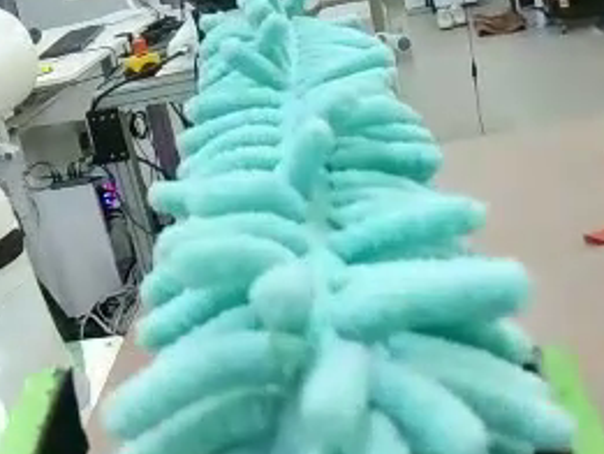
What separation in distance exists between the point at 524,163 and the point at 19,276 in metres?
0.489

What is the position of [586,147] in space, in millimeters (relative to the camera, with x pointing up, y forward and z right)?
(75, 797, 285)

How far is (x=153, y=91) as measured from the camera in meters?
2.062

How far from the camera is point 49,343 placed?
30.29 inches

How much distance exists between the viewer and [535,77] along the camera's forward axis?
4019 millimetres

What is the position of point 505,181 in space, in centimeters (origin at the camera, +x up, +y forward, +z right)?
(4.0, 76.4, 19.1)

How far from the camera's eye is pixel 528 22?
5.229 meters

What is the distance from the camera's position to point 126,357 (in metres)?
0.613

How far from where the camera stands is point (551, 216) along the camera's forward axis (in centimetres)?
67.6

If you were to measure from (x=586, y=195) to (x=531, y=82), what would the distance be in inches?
136.96

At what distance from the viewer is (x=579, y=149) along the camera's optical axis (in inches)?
31.19

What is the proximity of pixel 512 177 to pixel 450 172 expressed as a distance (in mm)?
71

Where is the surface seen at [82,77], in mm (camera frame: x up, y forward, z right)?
(390, 2128, -583)

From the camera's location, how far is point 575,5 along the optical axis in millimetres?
5043

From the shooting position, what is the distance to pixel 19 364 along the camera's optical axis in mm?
731
